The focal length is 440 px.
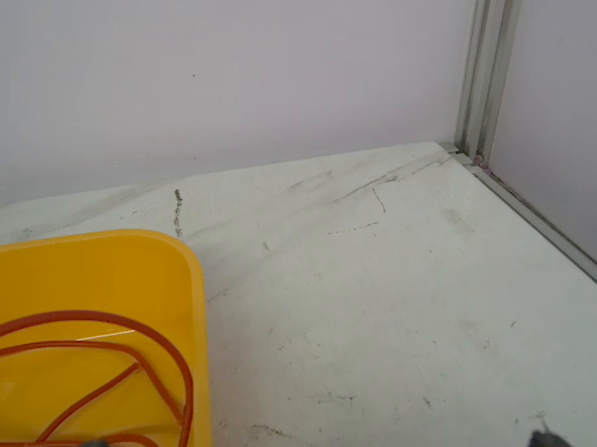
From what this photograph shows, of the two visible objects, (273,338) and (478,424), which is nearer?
(478,424)

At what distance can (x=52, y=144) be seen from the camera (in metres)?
0.406

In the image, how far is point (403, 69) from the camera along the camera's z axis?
0.454m

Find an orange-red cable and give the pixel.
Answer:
[76,318]

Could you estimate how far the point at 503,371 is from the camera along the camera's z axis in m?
0.244

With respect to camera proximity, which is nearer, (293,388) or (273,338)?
(293,388)

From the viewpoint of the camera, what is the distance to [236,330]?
27.2 cm

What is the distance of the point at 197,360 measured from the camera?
0.172 metres

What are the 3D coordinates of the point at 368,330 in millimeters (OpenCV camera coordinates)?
(43, 61, 269)

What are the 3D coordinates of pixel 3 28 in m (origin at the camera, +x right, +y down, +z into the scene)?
(-0.233, -0.145, 0.351)

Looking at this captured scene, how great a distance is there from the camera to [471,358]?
25.1 cm

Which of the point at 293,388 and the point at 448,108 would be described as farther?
the point at 448,108

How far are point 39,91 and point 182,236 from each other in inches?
6.98

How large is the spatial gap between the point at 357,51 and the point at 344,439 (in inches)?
13.35

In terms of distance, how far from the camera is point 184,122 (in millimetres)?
425

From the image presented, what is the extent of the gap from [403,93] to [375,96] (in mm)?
33

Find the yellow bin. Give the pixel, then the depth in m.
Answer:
(197, 305), 0.197 m

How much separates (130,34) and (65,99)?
0.080 meters

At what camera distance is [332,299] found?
0.955 ft
